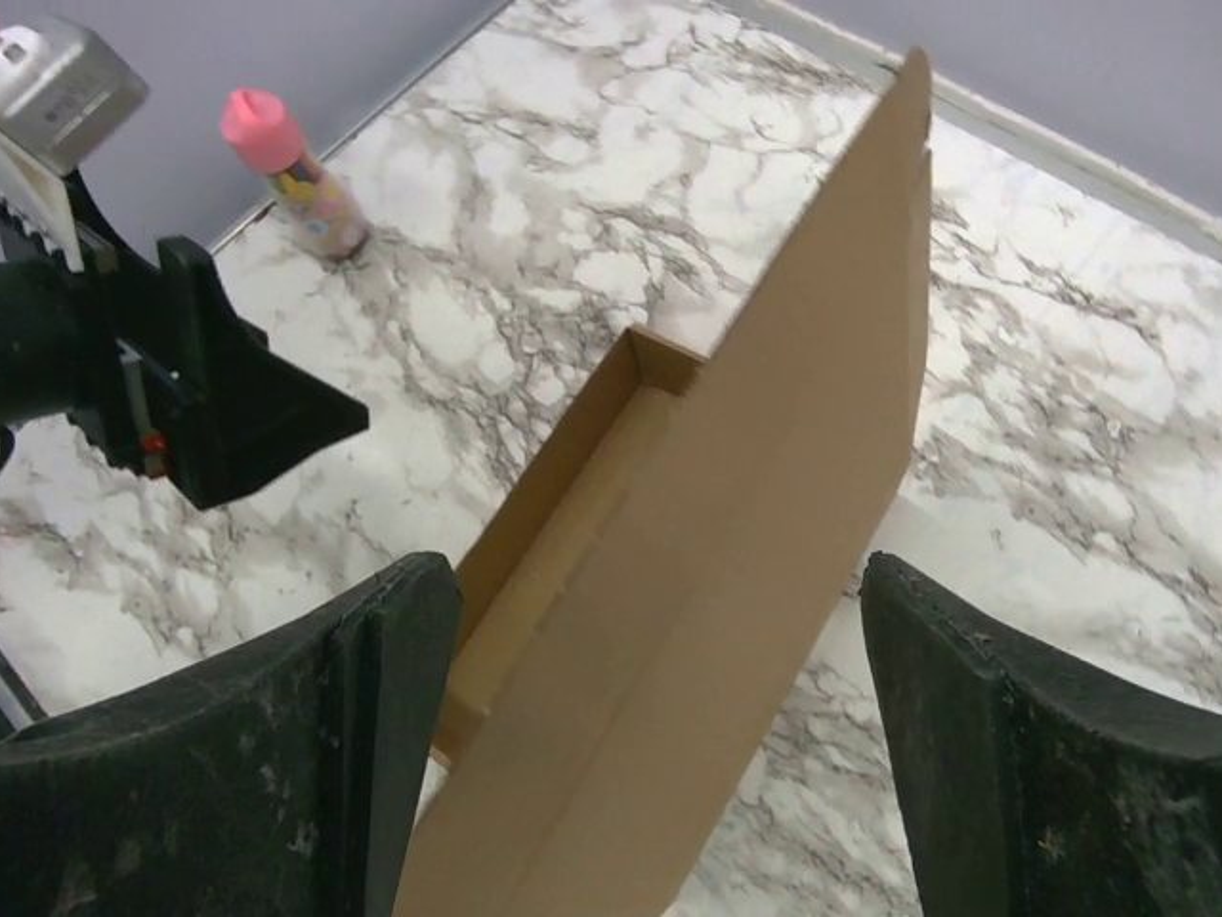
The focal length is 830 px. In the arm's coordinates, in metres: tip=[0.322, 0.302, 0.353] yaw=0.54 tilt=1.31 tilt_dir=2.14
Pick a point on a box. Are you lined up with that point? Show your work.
Box: at (659, 562)
Spot straight below the gripper: (742, 753)
Offset right in the picture ≈ -0.010 m
Offset up in the picture ≈ 0.026 m
Picture right, in the arm's axes = (cos(yaw), sin(yaw)) = (cos(0.54), sin(0.54)) = (0.858, 0.514)
Picture up, in the arm's axes = (-sin(yaw), cos(yaw)) = (-0.514, 0.858)
Move = offset right × picture right + offset up × picture up = -0.010 × (0.858, 0.514) + 0.026 × (-0.514, 0.858) = (-0.022, 0.017) m
New position = tip + move = (0.322, 0.302) + (-0.022, 0.017) = (0.300, 0.319) m
Length of the move = √((-0.022)² + 0.017²) = 0.028 m
Lined up (within 0.02 m)? 0.028 ≥ 0.02, so no
